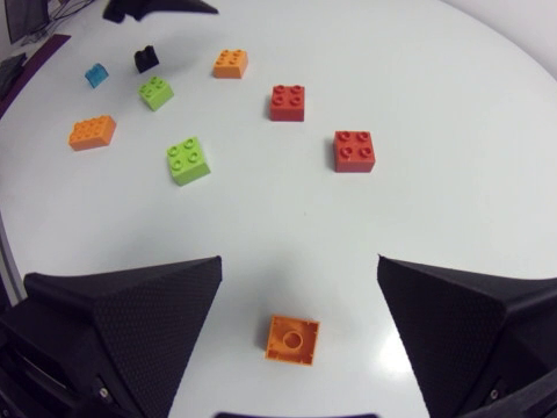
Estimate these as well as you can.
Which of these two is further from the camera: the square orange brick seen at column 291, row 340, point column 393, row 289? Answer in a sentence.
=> Between point column 393, row 289 and the square orange brick seen at column 291, row 340, the one that lies farther from the camera is the square orange brick seen at column 291, row 340.
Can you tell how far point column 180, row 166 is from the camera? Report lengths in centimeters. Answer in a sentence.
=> The estimated depth of point column 180, row 166 from the camera is 21.0 cm.
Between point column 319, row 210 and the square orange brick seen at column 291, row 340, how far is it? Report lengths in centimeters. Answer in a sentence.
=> Point column 319, row 210 lies at a distance from the square orange brick seen at column 291, row 340 of about 10.3 cm.
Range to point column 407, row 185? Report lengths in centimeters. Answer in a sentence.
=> The distance between the camera and point column 407, row 185 comes out to 21.4 cm.
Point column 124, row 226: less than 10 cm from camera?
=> no
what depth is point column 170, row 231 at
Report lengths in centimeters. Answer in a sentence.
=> From the lens, point column 170, row 231 is about 21.3 cm away.
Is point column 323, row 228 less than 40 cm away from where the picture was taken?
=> yes
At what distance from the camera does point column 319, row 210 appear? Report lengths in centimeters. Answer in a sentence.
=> Point column 319, row 210 appears at a camera distance of 21.1 cm.
